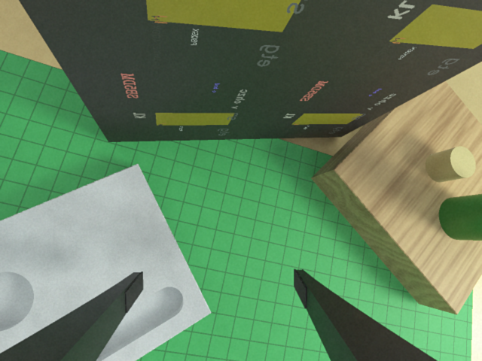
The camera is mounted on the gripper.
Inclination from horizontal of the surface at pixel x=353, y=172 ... 0°
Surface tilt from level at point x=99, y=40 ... 90°
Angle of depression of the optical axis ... 72°
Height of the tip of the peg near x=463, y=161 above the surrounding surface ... 2 cm
